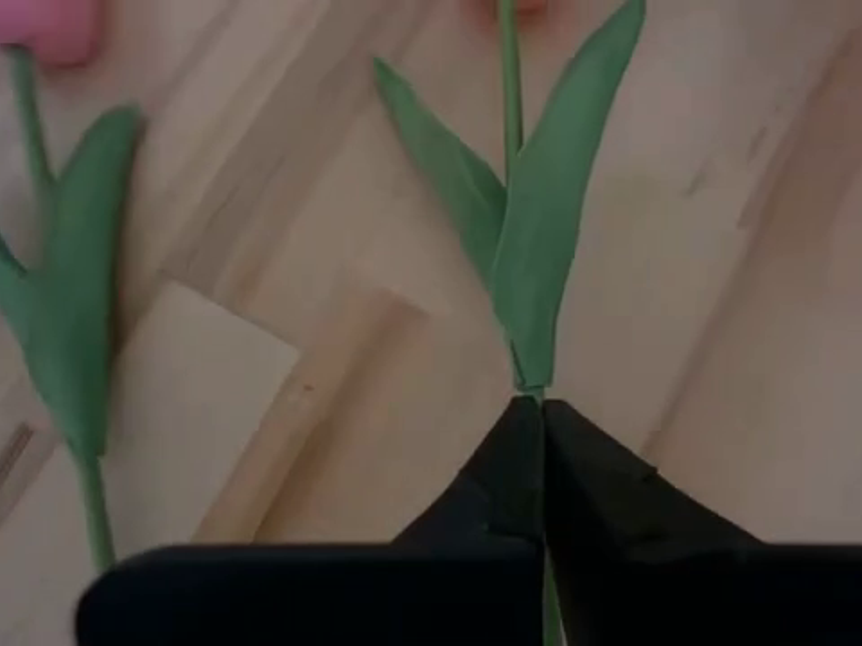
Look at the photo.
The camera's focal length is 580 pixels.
Query: If you compare how far the tulip stem near 18,54 and the broad green leaf near 67,343 are from the gripper's fingertips, which one is closer?
Result: the broad green leaf
Query: With the pink tulip near 47,26 as the fixed target, is the broad green leaf near 67,343 moved down or up in the image?
Result: up
Query: Does the gripper undershoot the pink tulip near 47,26 with its fingertips when it advances 0.05 metres in its pointing direction? (yes/no)
Result: yes
Query: So in this frame, is the gripper off to the right or the left of the pink tulip near 47,26?
Result: right
